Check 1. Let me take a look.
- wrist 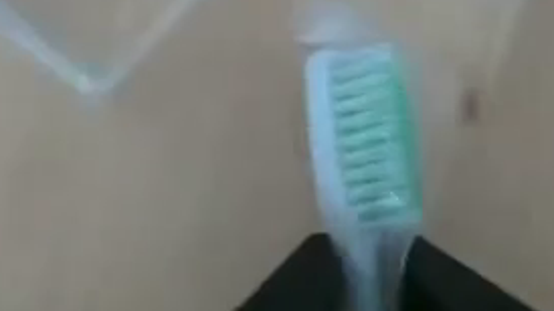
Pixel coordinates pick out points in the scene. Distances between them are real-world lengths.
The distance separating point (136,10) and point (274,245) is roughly 1.9 inches.
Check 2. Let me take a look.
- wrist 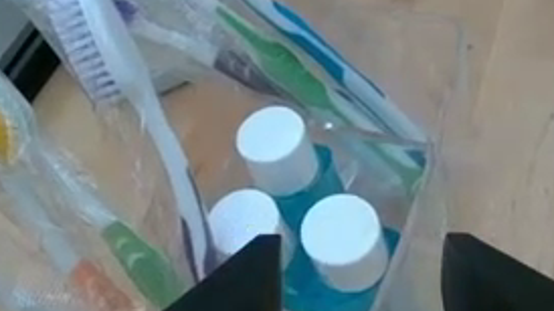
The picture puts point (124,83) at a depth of 6.6 inches.
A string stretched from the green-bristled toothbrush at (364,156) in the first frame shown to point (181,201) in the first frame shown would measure 1.3 inches.
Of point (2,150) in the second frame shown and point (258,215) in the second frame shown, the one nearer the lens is point (2,150) in the second frame shown.
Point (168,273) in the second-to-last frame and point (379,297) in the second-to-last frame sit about 1.4 inches from each other.
